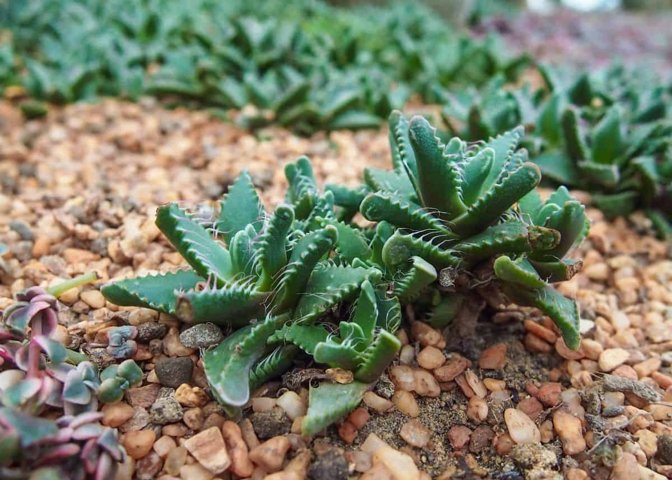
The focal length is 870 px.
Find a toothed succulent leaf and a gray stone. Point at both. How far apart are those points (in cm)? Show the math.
Toothed succulent leaf: pixel (435, 170), depth ≈ 23.0 cm
Gray stone: pixel (201, 336), depth ≈ 23.1 cm
Gap across the image ≈ 7.6 cm
Depth gap = 23.1 - 23.0 = 0.1 cm
Distance = sqrt(gap across the image^2 + depth gap^2) = sqrt(7.6^2 + 0.1^2) = 7.6 cm
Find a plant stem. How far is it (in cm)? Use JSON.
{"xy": [73, 284], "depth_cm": 24.8}
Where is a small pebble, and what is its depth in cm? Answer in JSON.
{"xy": [209, 450], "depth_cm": 21.4}
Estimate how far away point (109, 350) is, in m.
0.232
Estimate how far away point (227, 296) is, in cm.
21.8
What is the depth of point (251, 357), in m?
0.222
